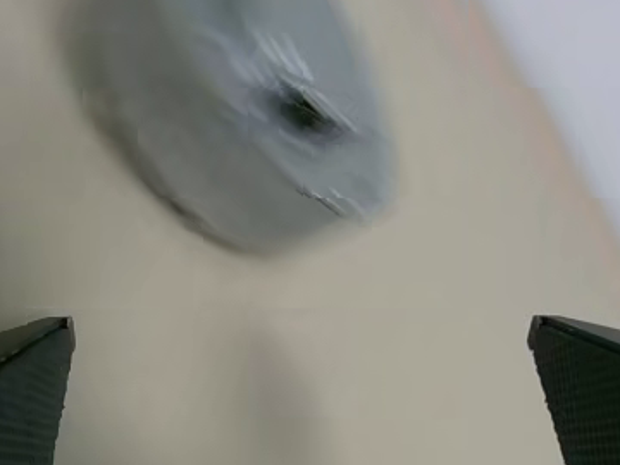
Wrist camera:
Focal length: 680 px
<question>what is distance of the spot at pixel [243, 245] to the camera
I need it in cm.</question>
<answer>17.2 centimeters.</answer>
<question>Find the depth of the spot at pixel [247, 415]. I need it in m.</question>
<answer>0.150 meters.</answer>
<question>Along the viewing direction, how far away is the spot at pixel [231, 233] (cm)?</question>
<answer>16.6 centimeters.</answer>
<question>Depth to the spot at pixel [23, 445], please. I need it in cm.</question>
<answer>7.4 centimeters.</answer>
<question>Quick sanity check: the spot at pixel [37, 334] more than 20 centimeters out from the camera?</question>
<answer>No.</answer>
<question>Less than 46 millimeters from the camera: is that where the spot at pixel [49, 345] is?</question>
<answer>No.</answer>
